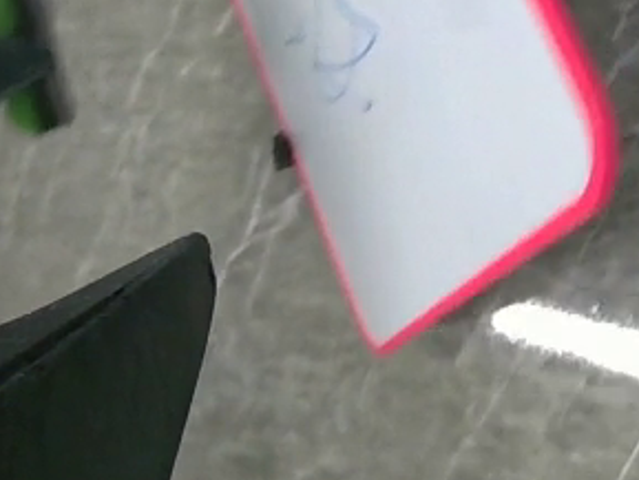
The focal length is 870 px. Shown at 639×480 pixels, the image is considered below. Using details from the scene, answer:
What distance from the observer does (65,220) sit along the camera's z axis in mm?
721

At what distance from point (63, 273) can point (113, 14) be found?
0.683 feet

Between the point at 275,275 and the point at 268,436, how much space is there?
0.350 ft

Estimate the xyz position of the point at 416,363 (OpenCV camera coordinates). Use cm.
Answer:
(5.7, 7.1, 50.9)

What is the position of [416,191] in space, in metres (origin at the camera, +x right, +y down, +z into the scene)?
(0.039, -0.020, 0.349)

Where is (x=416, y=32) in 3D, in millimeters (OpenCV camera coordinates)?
(34, -73, 301)

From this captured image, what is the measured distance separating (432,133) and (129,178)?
0.39 metres

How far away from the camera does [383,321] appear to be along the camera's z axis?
45.0 centimetres

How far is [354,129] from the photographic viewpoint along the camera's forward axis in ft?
1.31

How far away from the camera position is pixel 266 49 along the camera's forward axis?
0.50 m

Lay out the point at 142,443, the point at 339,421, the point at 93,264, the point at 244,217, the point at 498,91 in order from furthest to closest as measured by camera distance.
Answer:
the point at 93,264 > the point at 244,217 > the point at 339,421 > the point at 498,91 > the point at 142,443

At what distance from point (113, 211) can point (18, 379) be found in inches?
23.41

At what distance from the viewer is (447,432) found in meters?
0.50

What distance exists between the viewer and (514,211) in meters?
0.27

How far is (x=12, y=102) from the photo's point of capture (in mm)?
451

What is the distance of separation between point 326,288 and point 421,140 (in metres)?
0.23

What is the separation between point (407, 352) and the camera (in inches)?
20.15

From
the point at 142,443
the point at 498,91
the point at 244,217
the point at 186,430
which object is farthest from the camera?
the point at 186,430

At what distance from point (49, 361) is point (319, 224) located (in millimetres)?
444

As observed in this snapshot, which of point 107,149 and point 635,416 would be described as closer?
point 635,416

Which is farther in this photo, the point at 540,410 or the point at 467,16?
the point at 540,410

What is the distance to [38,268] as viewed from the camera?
74.9 centimetres

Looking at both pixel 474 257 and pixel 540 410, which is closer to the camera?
pixel 474 257
